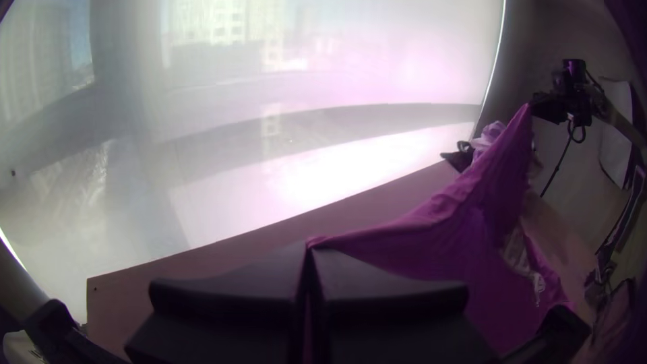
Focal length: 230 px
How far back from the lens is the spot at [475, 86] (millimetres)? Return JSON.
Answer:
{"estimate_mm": 750}
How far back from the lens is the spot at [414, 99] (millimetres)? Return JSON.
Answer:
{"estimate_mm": 593}
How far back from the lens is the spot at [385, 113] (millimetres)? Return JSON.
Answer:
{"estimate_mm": 562}
